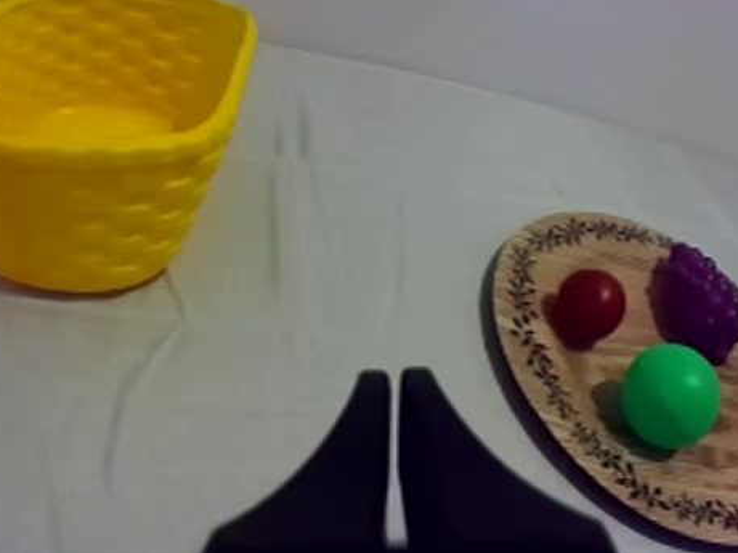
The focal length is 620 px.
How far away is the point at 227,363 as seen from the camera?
342 millimetres

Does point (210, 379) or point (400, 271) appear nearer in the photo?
point (210, 379)

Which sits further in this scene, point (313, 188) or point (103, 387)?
point (313, 188)

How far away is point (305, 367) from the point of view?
35.3cm

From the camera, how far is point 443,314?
1.356 ft

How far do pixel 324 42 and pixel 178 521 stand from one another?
529 mm

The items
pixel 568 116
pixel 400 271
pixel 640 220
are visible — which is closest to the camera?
pixel 400 271

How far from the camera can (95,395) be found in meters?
0.30

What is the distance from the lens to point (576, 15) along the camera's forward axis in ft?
2.08

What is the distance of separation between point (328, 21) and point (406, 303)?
368 mm

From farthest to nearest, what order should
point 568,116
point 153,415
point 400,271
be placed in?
point 568,116 > point 400,271 > point 153,415

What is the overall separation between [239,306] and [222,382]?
2.35 inches

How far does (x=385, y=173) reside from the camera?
1.697 feet

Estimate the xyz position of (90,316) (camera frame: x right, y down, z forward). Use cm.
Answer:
(-16.4, 2.3, 33.9)

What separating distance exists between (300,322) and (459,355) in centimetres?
10.2

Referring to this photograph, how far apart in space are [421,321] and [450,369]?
40mm

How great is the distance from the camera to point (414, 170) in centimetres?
53.1

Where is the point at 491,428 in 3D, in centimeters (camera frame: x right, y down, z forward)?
(7.2, 8.9, 35.2)

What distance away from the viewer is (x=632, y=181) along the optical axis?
2.079 feet

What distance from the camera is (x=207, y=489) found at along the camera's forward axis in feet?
0.92

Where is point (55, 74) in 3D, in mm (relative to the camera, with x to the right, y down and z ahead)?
(-242, -155, 417)

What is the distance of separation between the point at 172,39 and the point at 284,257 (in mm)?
195

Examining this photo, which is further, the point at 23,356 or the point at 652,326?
the point at 652,326
